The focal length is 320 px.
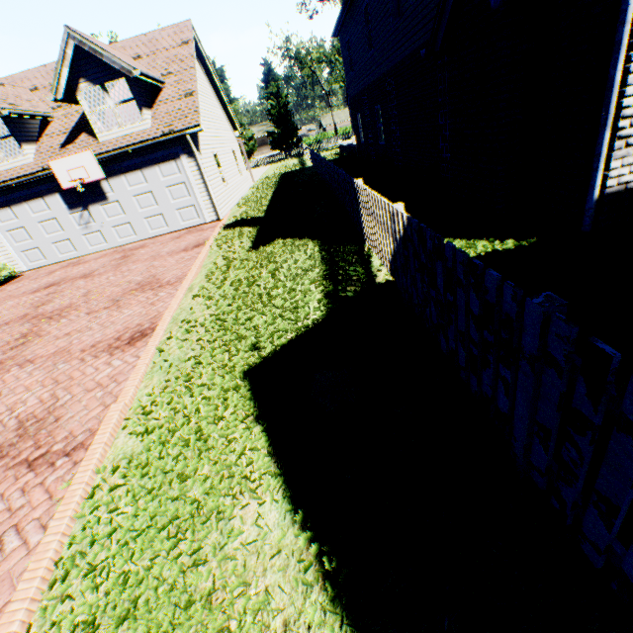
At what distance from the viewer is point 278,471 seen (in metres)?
3.14

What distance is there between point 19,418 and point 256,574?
464 centimetres

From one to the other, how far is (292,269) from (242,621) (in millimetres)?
5592

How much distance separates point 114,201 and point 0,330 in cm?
730

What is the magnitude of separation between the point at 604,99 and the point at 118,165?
14806 millimetres

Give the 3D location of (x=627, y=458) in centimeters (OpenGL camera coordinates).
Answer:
(123, -56, -125)

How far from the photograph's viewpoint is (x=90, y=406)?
466cm

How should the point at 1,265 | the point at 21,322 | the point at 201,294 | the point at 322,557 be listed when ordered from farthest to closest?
the point at 1,265, the point at 21,322, the point at 201,294, the point at 322,557

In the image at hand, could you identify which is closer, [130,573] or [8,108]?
[130,573]

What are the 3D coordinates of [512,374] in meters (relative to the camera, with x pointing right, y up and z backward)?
(1.25, -0.37, -2.01)

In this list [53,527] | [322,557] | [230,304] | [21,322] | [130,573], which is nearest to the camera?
[322,557]

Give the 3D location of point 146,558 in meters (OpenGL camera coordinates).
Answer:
(-1.52, -2.17, -2.84)

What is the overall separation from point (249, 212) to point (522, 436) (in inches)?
504

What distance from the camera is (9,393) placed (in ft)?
17.9

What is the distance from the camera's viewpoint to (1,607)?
2.72 m

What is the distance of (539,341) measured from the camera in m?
1.64

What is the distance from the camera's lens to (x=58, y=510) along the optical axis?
3.29 m

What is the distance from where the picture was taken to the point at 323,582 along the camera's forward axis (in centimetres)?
232

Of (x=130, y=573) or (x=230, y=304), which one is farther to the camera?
(x=230, y=304)

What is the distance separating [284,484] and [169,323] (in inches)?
171

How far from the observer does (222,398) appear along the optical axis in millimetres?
4105

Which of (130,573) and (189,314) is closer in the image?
(130,573)

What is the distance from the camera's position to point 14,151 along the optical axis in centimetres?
2069
